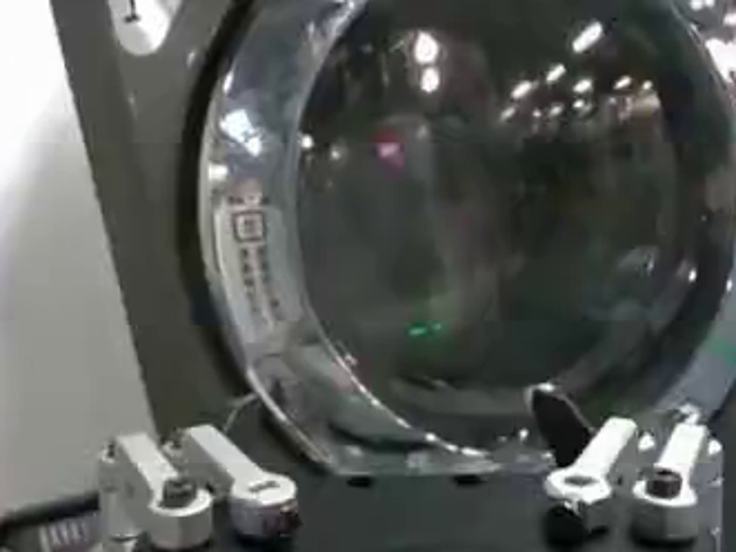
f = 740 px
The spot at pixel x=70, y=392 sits 133cm from the camera.
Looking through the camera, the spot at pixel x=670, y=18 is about 64cm away.
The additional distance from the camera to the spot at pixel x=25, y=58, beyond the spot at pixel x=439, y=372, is 62cm.
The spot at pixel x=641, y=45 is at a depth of 66cm.
